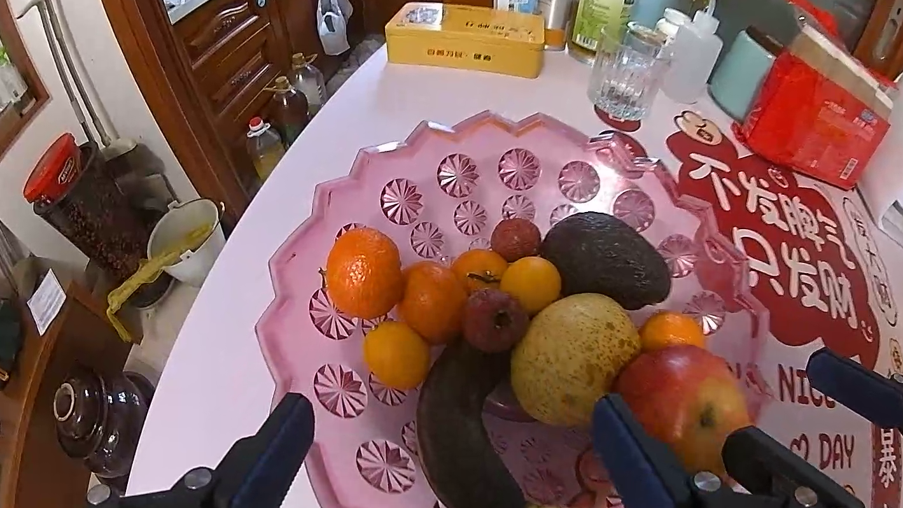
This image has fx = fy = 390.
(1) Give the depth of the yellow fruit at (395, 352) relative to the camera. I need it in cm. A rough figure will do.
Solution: 19 cm
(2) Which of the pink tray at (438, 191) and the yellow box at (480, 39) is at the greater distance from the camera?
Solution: The yellow box
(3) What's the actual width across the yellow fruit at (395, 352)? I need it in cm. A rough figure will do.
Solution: 3 cm
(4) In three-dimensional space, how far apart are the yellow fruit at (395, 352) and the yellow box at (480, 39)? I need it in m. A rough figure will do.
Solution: 0.36 m
